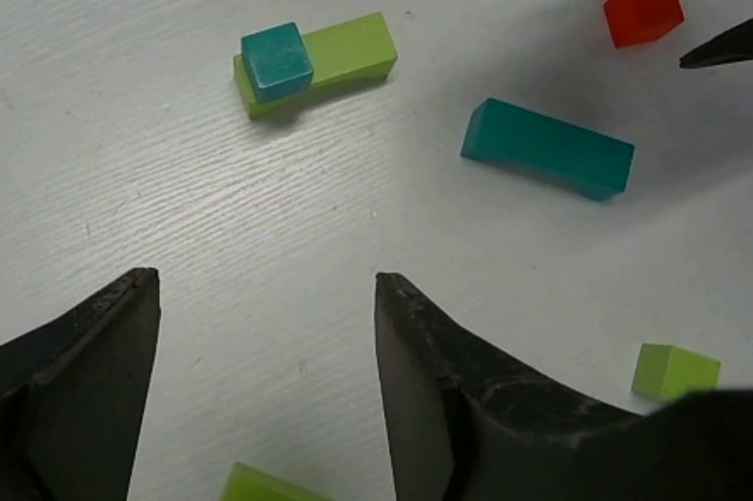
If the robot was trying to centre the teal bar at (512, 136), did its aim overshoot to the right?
no
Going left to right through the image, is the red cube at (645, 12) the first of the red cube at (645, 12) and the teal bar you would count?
no
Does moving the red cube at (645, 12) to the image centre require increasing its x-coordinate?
no
